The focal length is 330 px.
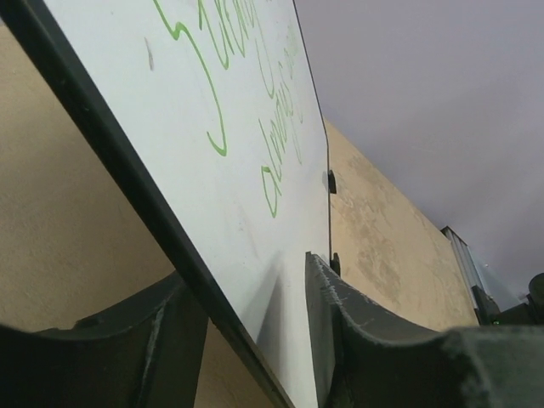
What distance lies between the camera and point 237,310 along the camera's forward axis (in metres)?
0.098

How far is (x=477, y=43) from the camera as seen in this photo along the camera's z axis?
61.6 centimetres

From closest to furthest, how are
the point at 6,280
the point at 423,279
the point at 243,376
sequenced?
the point at 6,280, the point at 243,376, the point at 423,279

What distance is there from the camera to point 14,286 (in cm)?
16.1

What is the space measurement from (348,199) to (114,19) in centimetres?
46.8

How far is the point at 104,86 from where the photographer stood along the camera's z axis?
6.2 centimetres

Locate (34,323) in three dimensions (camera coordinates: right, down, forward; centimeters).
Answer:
(-11.7, 5.6, 15.7)

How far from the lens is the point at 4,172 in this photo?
19.1 cm

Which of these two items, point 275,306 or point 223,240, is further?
point 275,306

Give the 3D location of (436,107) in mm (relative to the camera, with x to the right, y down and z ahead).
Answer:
(332, -207, 686)

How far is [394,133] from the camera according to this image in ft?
2.392

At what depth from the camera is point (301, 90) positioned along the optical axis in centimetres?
31.5

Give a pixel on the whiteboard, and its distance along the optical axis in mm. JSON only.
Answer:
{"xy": [255, 222], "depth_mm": 132}

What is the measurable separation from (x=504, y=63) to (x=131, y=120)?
764 mm

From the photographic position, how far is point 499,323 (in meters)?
0.589

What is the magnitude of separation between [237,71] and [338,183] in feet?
1.322

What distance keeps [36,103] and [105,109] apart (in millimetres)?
231

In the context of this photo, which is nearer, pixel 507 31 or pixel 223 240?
pixel 223 240
